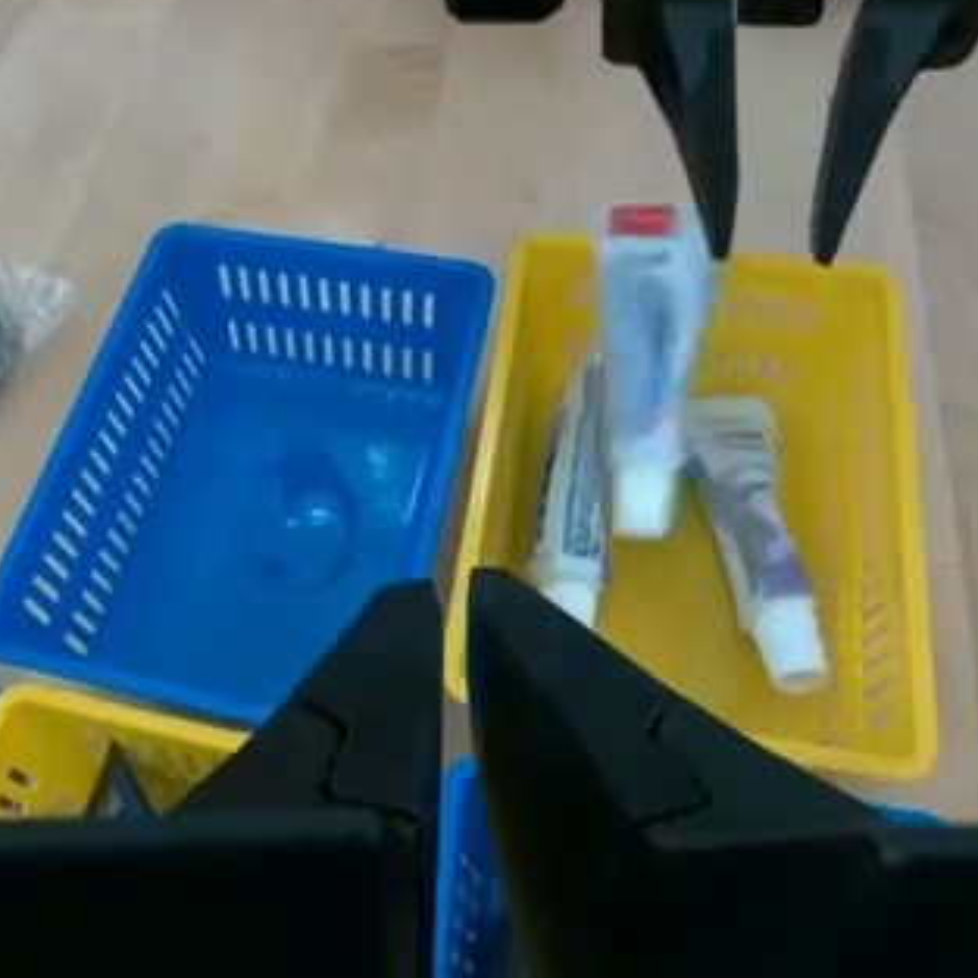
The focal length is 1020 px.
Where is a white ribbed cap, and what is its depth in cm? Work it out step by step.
Position in the image: (785, 632)
Endpoints: (778, 601), (799, 692)
Span in the image = sqrt((799 - 778)**2 + (692 - 601)**2) = 93 px
Physical span ~ 2.4 cm
Distance from the camera = focal length * physical span / span in the image = 1020 * 2.4 / 93 = 26.3 cm
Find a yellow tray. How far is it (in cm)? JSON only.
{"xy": [807, 339], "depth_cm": 31.4}
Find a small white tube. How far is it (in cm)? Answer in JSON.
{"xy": [654, 254], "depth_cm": 25.2}
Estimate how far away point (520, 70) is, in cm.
44.2
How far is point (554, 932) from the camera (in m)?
0.074
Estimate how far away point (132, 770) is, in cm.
26.1
